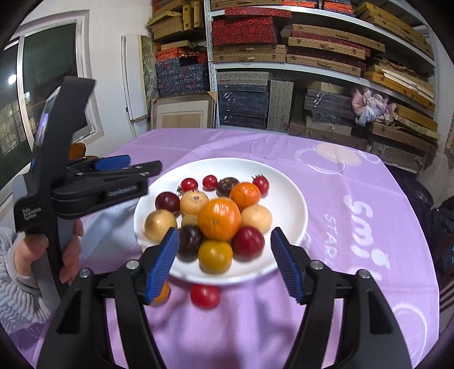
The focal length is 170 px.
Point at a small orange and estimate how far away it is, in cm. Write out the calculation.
Position in the image: (220, 218)
Opposite edges: (204, 235), (236, 204)
Size in pixels = √((236 - 204)² + (235 - 204)²) = 45 px
Physical size ≈ 4.8 cm
Distance = focal length × physical size / size in pixels = 170 × 4.8 / 45 = 18.1 cm
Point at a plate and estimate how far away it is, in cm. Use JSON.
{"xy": [284, 200], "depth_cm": 26.8}
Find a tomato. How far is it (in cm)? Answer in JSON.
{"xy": [204, 296], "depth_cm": 15.1}
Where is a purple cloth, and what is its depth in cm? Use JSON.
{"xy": [363, 222], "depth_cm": 23.3}
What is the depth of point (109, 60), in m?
0.887
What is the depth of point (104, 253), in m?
0.215
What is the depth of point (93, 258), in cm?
20.5
